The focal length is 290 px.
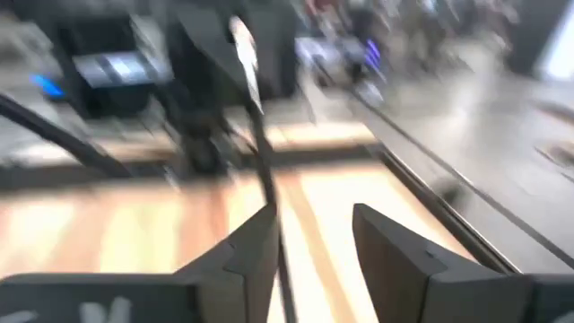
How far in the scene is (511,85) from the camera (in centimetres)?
430.9

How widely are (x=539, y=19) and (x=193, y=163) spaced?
5.699 meters

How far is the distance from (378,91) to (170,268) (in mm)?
3391

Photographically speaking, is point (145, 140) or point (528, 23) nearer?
point (145, 140)

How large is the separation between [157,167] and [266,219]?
0.493 m

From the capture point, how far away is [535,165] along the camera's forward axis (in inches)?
95.57

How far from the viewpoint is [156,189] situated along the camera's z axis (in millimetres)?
497

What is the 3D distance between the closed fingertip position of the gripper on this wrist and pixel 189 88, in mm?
102

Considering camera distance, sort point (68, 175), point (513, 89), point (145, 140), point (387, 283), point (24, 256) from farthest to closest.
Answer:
point (513, 89), point (145, 140), point (68, 175), point (24, 256), point (387, 283)

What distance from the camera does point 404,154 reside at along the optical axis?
249.6 cm

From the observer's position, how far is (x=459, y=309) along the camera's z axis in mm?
50

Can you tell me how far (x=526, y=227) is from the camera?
1.793 metres

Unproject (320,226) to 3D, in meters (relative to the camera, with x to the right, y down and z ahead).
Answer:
(0.049, 0.097, 0.442)

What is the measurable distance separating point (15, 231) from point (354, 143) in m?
0.600

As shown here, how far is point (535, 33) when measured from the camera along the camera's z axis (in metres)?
4.279

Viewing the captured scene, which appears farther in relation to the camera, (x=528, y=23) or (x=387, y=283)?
(x=528, y=23)

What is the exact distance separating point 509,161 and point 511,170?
149 millimetres

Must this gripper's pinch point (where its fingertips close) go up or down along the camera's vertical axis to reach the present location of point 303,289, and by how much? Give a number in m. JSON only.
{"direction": "down", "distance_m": 0.133}

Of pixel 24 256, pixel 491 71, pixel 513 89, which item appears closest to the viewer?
pixel 24 256

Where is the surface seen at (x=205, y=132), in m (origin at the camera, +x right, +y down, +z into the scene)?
(-0.141, -0.051, 0.501)

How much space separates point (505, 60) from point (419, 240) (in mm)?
5909

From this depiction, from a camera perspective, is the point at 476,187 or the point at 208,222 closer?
the point at 208,222

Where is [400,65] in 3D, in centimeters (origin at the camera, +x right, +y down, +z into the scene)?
(169.2, -146.2, 437.7)

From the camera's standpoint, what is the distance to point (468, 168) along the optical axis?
234.3cm

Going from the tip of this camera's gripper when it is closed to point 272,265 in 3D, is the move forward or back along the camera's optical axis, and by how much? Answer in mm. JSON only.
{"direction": "back", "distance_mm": 20}

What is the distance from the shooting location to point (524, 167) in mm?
2403

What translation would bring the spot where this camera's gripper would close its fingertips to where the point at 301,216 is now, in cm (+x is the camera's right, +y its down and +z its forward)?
(1.1, 6.7, 34.9)
